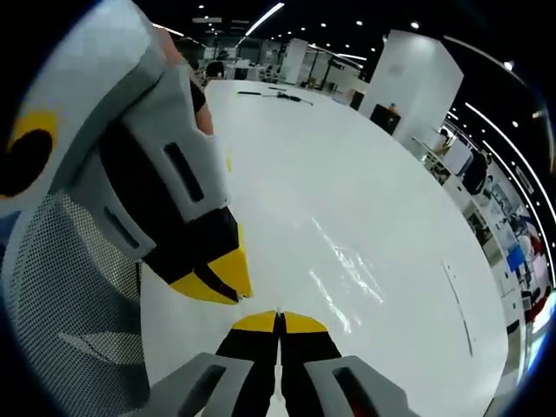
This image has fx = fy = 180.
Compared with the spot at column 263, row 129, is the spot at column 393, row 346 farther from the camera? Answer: no
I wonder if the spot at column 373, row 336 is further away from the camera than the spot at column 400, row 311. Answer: no
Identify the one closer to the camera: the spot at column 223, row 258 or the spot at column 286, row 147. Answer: the spot at column 223, row 258
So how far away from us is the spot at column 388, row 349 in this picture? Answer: approximately 6.6 inches
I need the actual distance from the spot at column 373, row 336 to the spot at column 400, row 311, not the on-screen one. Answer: approximately 2.8 inches
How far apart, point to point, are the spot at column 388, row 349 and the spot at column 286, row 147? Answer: approximately 18.2 inches
